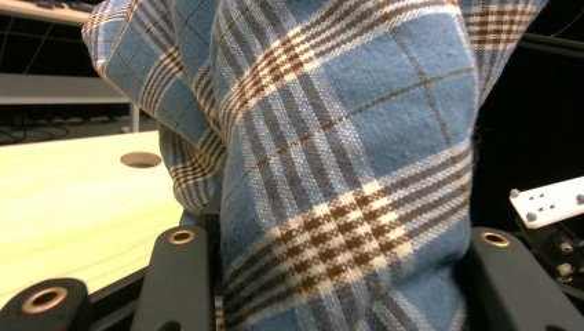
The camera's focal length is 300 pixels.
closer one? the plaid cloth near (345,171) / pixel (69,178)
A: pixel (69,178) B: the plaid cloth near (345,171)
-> B
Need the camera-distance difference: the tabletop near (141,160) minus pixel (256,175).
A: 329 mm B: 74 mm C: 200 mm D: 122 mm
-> A
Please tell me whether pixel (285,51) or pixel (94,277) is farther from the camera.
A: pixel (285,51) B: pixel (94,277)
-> B
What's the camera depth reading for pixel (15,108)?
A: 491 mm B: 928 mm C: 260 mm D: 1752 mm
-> D
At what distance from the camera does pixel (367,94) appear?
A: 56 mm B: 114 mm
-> A
